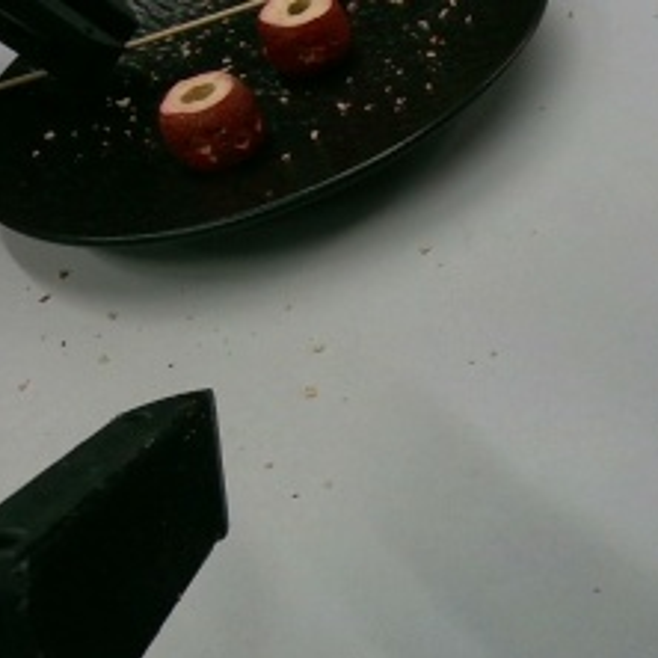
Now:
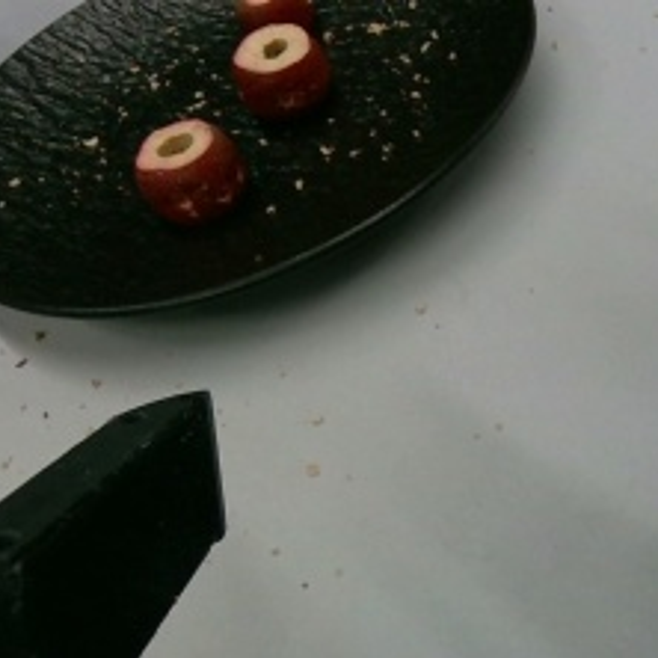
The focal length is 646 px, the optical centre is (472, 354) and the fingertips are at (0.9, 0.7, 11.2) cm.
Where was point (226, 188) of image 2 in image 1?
[244, 134]
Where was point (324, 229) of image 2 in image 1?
[333, 168]
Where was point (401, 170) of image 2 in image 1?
[411, 117]
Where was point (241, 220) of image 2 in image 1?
[257, 167]
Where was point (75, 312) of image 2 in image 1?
[92, 241]
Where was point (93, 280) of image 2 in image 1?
[113, 215]
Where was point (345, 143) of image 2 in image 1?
[361, 99]
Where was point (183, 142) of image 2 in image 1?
[206, 90]
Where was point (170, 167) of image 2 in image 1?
[191, 111]
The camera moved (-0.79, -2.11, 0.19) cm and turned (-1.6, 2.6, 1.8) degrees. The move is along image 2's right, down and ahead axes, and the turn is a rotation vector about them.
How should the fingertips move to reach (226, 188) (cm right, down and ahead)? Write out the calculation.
Same point in image 1: (244, 134)
Lens distortion: small
Without the rotation = (244, 134) rotated by (1.6, -2.6, -1.8) degrees = (201, 118)
Shift in y = 118 - 188 = -70 px
Pixels from centre = 118 - 354 = -236 px
Depth = (focal length * move down - pixels from centre * move ahead) / shift = (646 * (-2.11) - (-236) * 0.19) / (-70) = (-1363.06 - (-44.84)) / (-70) = -1318.22 / (-70) = 18.8 cm
Right of the camera = (x - centre x) * depth / focal length = (226 - 472) * 18.8 / 646 = -7.2 cm
Down from the camera = (y - centre y) * depth / focal length = (188 - 354) * 18.8 / 646 = -4.8 cm
From the fingertips = (right, down, depth) - fingertips = (-7.2, -4.8, 18.8) - (0.9, 0.7, 11.2) = (-8.1, -5.5, 7.6) cm
Would closing now pinch that exact spot? no
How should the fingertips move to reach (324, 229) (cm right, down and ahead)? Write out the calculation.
Same point in image 1: (333, 168)
Lens distortion: small
Without the rotation = (333, 168) rotated by (1.6, -2.6, -1.8) degrees = (294, 151)
Shift in y = 151 - 229 = -78 px
Pixels from centre = 151 - 354 = -203 px
Depth = (focal length * move down - pixels from centre * move ahead) / shift = (646 * (-2.11) - (-203) * 0.19) / (-78) = (-1363.06 - (-38.57)) / (-78) = -1324.49 / (-78) = 17.0 cm
Right of the camera = (x - centre x) * depth / focal length = (324 - 472) * 17.0 / 646 = -3.9 cm
Down from the camera = (y - centre y) * depth / focal length = (229 - 354) * 17.0 / 646 = -3.3 cm
From the fingertips = (right, down, depth) - fingertips = (-3.9, -3.3, 17.0) - (0.9, 0.7, 11.2) = (-4.8, -4.0, 5.8) cm
Would closing now pinch that exact spot? no
